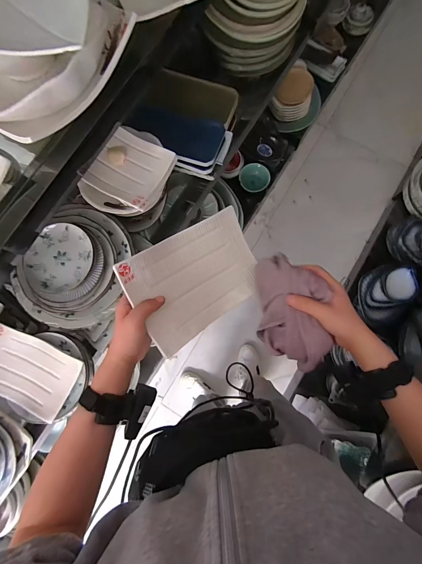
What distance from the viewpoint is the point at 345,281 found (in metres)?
1.368

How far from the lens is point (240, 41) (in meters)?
0.822

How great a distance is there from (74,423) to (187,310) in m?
0.200

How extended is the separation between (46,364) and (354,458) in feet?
3.014

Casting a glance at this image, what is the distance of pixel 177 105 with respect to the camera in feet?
2.494

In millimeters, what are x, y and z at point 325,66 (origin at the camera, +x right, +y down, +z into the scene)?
(587, -1104, 1460)

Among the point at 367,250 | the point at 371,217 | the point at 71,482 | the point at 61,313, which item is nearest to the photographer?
the point at 71,482

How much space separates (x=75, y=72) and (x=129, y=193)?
0.226 m

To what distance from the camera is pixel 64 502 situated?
1.020ft

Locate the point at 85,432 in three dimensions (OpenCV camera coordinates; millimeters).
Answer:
(-151, 181, 343)

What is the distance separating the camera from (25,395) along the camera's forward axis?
2.139 ft

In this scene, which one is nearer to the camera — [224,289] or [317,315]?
[317,315]

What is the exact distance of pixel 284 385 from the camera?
1265 millimetres

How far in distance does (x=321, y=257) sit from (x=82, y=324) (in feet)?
4.044

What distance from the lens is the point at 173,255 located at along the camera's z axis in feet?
1.404

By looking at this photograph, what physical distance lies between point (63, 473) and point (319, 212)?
59.68 inches

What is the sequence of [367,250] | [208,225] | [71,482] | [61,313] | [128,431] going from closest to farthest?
[71,482]
[128,431]
[208,225]
[61,313]
[367,250]

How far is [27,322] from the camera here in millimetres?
736

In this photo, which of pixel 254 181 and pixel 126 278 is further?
pixel 254 181

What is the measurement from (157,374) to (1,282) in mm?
826

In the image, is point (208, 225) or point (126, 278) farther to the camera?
point (208, 225)

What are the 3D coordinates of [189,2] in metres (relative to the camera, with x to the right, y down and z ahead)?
(-0.034, -0.454, 0.462)

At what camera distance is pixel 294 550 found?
196mm
